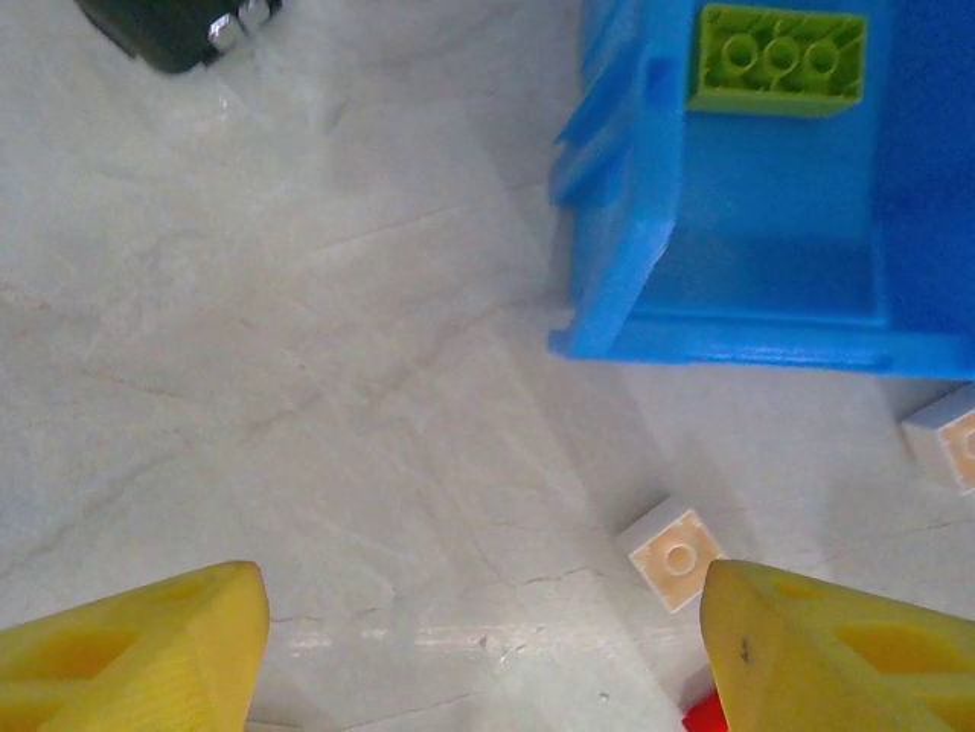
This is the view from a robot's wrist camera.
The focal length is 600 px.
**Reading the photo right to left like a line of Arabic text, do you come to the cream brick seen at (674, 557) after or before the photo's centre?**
before

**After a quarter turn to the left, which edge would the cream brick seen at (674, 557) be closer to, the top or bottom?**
top

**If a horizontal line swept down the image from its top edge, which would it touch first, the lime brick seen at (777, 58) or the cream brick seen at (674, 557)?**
the lime brick

